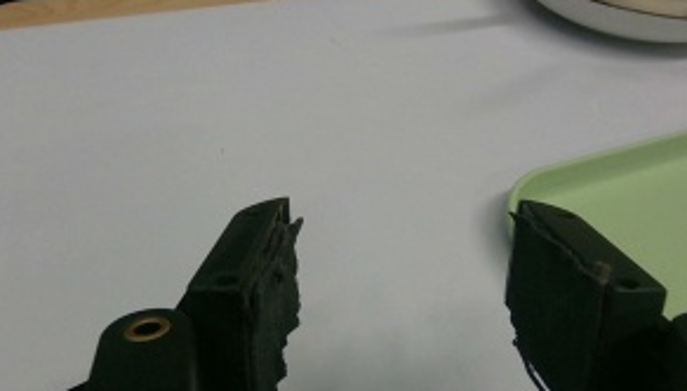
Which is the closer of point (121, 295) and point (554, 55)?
point (121, 295)

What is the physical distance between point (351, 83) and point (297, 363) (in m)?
0.177

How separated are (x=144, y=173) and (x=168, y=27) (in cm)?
14.6

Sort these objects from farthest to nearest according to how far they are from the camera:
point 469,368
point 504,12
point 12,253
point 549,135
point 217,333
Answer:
point 504,12 > point 549,135 > point 12,253 > point 469,368 > point 217,333

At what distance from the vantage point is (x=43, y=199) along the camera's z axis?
0.220 m

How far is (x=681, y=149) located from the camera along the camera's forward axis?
0.246 m

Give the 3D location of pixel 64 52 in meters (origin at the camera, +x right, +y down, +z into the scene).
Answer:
(-0.166, -0.084, 0.311)

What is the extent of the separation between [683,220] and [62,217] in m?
0.263

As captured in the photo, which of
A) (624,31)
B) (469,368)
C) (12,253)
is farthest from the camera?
(624,31)

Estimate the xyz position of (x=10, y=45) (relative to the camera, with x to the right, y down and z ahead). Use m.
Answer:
(-0.200, -0.090, 0.315)

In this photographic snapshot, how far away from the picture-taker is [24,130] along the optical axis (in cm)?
25.5

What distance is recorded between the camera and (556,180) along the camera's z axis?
0.222 meters

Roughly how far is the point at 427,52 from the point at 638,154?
0.463 feet

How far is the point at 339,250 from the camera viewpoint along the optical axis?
20.3 centimetres

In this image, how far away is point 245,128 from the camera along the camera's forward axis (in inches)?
10.28

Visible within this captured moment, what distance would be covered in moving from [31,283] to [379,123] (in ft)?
0.560

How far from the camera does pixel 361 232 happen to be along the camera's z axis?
211 millimetres

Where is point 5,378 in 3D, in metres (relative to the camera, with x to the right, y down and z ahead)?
(-0.107, 0.058, 0.160)

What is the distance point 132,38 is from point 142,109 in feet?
0.268

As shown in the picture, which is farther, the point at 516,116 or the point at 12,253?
the point at 516,116

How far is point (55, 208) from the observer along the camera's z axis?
0.216 metres

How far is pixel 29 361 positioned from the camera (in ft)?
0.540

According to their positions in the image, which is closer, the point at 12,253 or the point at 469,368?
the point at 469,368
